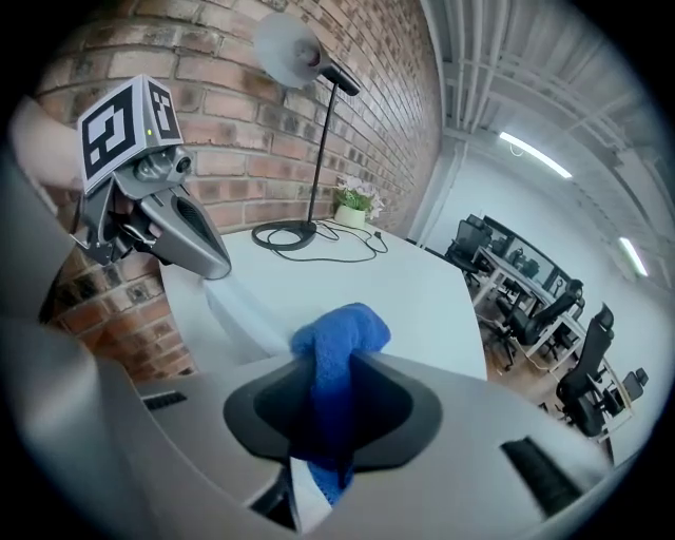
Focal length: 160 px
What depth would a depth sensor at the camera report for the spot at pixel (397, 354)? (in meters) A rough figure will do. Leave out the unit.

0.19

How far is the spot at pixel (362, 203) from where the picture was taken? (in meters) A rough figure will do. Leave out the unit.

0.61

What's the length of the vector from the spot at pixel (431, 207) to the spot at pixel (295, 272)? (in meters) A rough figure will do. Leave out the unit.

3.73

